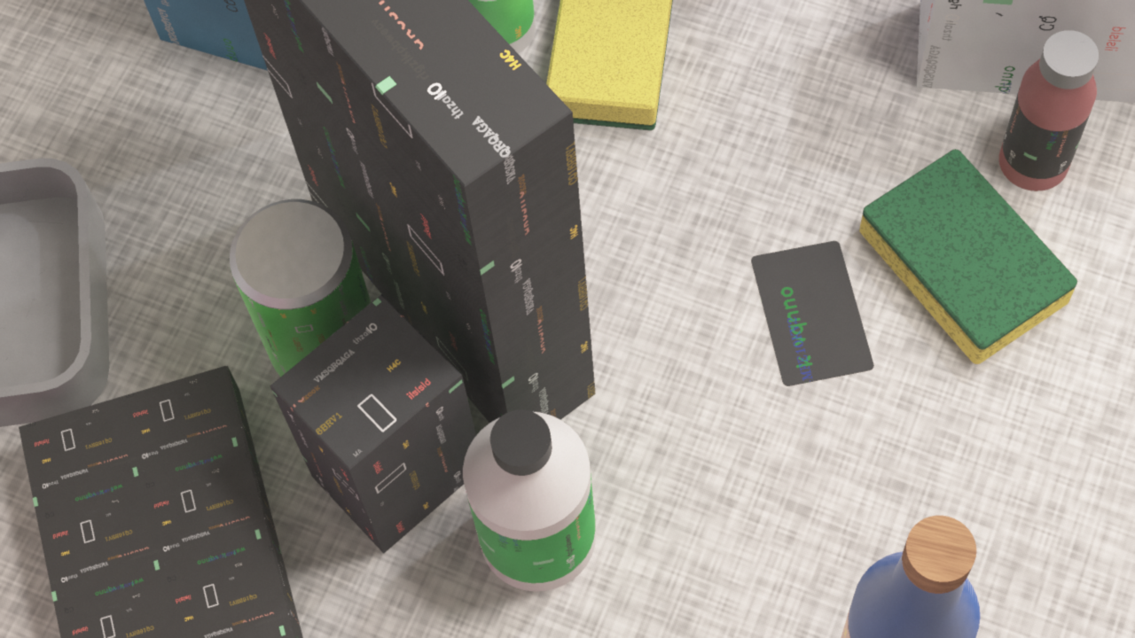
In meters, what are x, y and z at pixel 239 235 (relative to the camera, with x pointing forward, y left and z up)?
(1.041, 0.175, 0.045)

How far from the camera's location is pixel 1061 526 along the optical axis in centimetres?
107.8

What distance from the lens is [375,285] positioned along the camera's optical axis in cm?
115.8

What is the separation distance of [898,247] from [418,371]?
30.7 cm

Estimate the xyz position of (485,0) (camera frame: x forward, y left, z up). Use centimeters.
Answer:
(116.6, 4.9, 19.1)

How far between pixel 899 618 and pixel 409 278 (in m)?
0.332

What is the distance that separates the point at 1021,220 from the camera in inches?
44.46

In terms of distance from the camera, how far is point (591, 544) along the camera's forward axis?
3.507ft

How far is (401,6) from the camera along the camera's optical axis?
86.8 centimetres

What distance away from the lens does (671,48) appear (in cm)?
122.3

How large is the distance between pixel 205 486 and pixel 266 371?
0.094 m

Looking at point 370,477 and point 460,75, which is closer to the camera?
point 460,75

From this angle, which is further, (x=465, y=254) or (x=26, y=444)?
(x=26, y=444)

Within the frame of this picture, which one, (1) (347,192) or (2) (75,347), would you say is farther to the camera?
(2) (75,347)

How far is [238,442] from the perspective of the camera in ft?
3.557

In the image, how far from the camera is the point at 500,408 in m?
1.065

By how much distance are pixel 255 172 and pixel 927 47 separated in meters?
0.415
